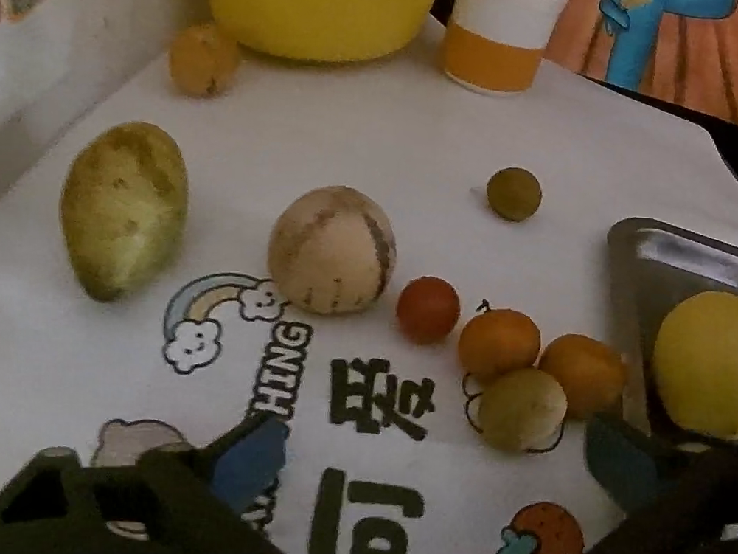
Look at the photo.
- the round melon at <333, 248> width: 4.6 cm
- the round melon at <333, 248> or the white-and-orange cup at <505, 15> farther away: the white-and-orange cup
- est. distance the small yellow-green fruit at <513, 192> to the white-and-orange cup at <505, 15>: 16.7 cm
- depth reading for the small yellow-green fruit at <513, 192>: 27.5 cm
